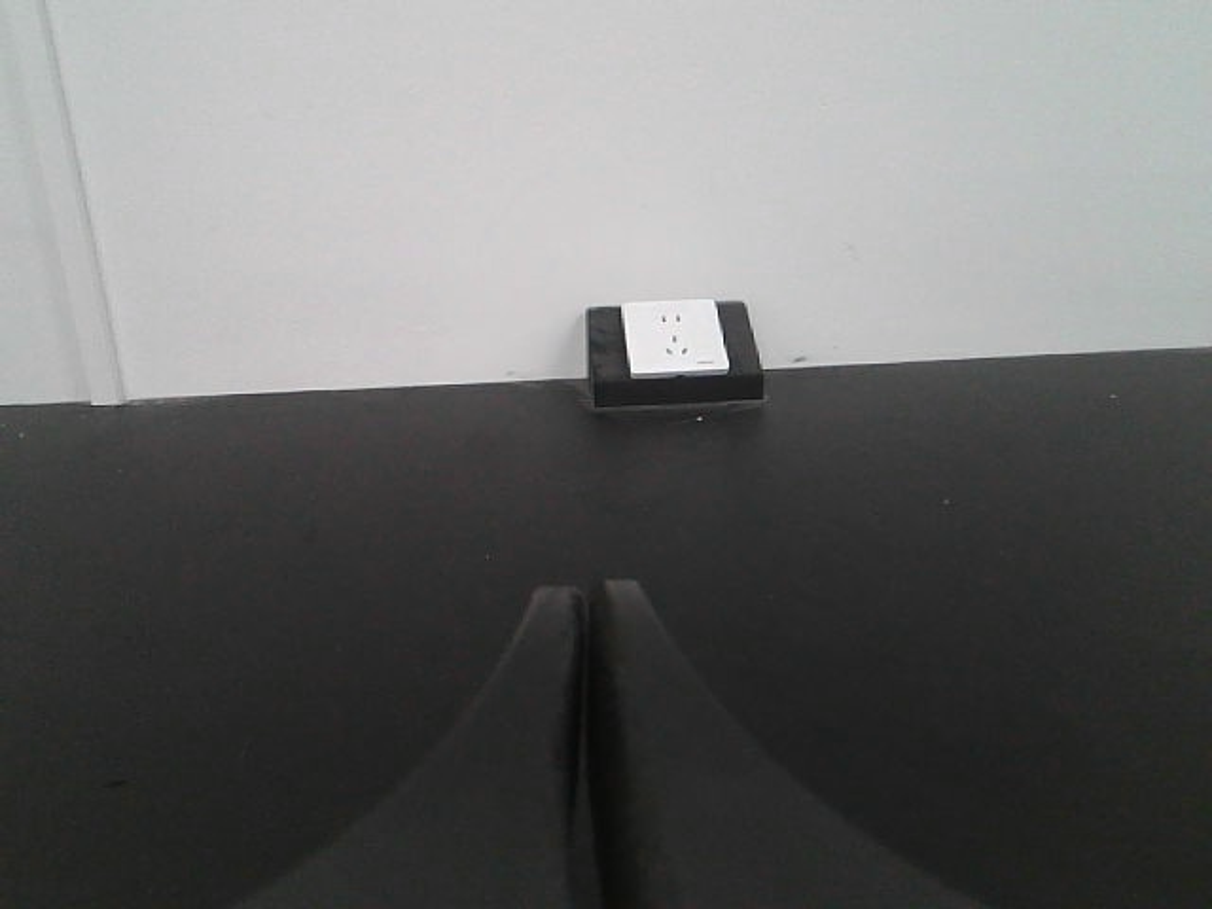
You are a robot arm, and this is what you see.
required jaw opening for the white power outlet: 8.5 cm.
